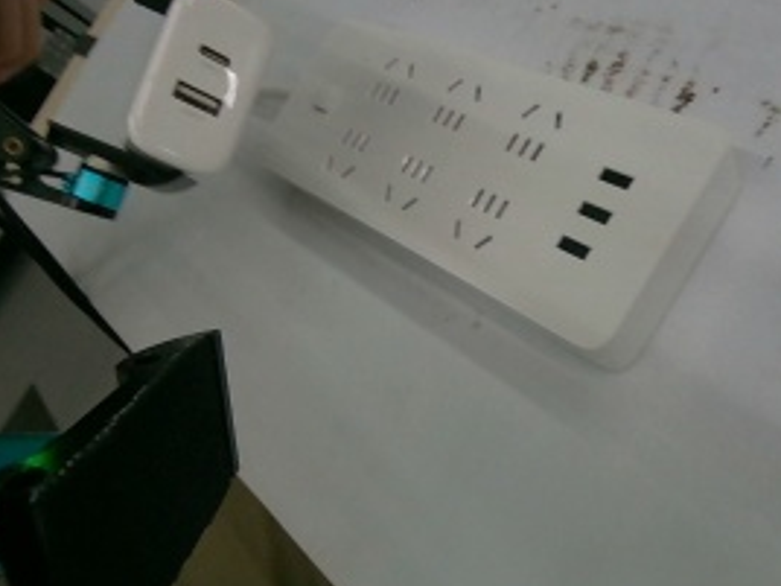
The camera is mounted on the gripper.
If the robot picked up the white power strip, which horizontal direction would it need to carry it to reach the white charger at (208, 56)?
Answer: Left.
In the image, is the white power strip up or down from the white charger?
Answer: Down.
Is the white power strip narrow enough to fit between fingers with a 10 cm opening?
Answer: Yep.
